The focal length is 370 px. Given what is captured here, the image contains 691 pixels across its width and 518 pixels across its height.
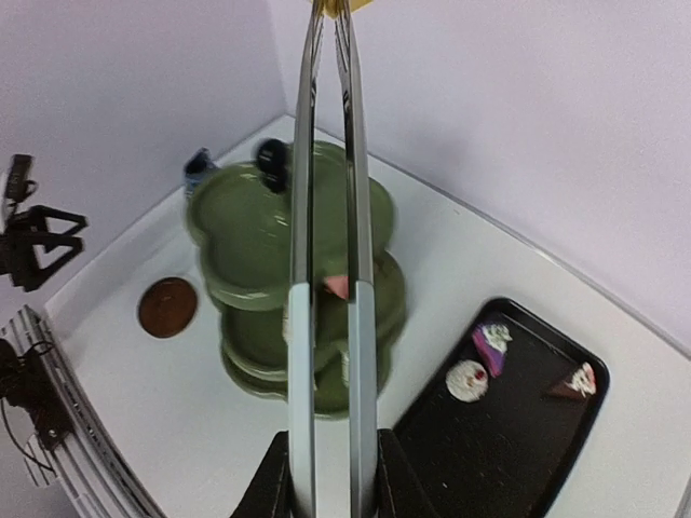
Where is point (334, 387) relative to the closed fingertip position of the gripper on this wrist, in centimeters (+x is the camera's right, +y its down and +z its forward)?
(-0.4, 12.2, 39.1)

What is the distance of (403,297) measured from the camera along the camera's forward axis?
1.317 feet

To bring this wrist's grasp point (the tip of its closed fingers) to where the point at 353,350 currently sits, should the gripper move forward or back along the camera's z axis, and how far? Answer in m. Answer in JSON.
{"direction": "back", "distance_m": 0.017}

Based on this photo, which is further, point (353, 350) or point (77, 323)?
point (77, 323)

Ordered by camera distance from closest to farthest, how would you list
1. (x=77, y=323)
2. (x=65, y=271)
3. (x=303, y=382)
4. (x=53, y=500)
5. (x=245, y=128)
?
(x=303, y=382), (x=53, y=500), (x=77, y=323), (x=65, y=271), (x=245, y=128)

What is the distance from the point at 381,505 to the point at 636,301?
68.4cm

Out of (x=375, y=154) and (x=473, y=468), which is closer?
(x=473, y=468)

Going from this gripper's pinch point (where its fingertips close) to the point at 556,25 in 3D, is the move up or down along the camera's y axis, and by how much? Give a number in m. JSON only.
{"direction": "up", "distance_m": 0.344}

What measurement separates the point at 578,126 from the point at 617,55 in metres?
0.122

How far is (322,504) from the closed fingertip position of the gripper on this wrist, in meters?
0.401

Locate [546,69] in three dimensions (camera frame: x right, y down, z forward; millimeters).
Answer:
(277, -252, 394)

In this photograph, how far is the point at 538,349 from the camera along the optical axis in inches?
19.42

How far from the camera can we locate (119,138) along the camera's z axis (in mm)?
573

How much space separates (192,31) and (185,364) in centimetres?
58.2

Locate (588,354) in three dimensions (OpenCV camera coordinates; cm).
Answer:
(37.4, 14.1, 45.5)

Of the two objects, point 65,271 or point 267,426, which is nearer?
point 267,426

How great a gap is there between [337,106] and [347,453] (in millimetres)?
652

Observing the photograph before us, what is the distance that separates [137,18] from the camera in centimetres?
46.5

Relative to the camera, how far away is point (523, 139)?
0.497 metres

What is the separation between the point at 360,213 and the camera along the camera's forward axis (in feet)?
0.285

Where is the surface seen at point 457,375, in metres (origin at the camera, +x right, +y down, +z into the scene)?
(0.164, 0.158, 0.477)

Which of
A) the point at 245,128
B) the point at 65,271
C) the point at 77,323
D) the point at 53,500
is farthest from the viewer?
the point at 245,128

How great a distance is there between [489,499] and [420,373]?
20.3cm

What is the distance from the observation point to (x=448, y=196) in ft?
2.239

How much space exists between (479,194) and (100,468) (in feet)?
2.566

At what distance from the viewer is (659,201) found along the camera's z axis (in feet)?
1.245

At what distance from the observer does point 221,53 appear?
0.638 metres
